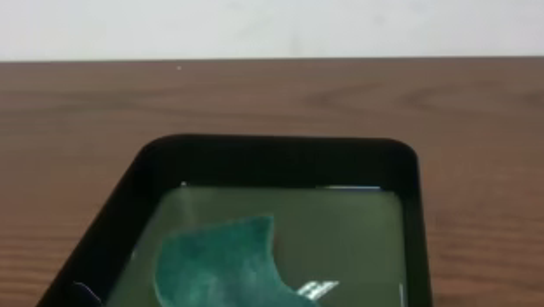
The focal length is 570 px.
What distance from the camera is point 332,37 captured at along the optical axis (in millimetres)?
583

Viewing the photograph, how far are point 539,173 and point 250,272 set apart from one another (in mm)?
237

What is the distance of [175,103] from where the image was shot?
0.541 meters

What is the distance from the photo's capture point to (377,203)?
38.3 cm

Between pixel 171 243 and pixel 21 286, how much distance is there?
98 mm

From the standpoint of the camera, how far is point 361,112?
498 mm

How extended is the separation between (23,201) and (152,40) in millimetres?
248

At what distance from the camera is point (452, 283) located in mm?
320

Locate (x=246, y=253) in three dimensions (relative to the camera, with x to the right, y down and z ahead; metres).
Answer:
(-0.013, 0.054, 0.312)

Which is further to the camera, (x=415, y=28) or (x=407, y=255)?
(x=415, y=28)

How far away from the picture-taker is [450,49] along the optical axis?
573 millimetres

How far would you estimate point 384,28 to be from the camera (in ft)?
1.868

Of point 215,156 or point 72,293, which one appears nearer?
point 72,293

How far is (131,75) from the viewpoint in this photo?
0.604 m

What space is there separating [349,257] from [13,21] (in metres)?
0.471

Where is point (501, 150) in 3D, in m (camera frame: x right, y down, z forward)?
(0.182, -0.002, 0.432)

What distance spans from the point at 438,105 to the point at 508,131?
7.0 centimetres

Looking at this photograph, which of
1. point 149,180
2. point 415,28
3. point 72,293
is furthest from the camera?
point 415,28

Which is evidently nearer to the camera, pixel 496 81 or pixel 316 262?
pixel 316 262

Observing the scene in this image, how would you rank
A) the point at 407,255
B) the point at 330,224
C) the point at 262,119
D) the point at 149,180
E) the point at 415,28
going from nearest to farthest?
1. the point at 407,255
2. the point at 330,224
3. the point at 149,180
4. the point at 262,119
5. the point at 415,28

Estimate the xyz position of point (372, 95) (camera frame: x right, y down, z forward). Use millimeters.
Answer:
(95, -55, 526)

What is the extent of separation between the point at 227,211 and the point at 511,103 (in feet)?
0.921

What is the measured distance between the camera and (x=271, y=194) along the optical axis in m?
0.403
